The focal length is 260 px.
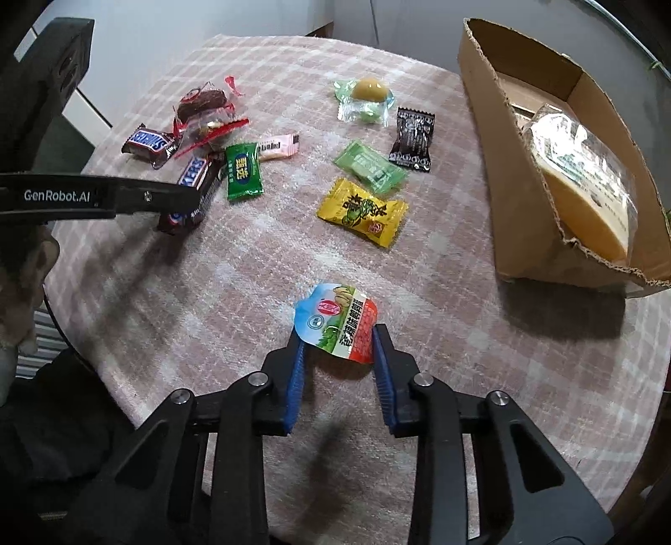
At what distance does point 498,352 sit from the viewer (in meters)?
0.12

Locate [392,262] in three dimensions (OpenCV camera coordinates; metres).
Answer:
(0.030, -0.001, 0.140)

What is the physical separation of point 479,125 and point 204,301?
22.6cm

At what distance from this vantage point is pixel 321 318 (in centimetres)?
11.0

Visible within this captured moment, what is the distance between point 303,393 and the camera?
0.400 ft

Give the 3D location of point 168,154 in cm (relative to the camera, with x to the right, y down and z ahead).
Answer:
(-15.3, -10.1, 18.4)

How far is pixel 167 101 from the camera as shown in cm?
22.1

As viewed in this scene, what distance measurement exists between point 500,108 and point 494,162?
36 millimetres

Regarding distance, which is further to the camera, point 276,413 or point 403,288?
point 403,288

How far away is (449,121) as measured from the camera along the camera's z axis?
168 mm

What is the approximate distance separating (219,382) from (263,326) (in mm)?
44

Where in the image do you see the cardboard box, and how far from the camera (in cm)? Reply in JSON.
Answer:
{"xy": [499, 168], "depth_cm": 11.9}

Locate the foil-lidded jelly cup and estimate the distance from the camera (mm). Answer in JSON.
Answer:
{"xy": [336, 321], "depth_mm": 110}

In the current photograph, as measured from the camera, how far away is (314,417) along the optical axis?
0.385ft

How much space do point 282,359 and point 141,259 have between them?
0.15m

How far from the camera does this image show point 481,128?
0.15 metres

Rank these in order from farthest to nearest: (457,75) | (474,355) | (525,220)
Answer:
(457,75), (474,355), (525,220)

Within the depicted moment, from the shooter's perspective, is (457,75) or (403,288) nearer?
(403,288)

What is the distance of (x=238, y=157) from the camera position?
0.530 feet
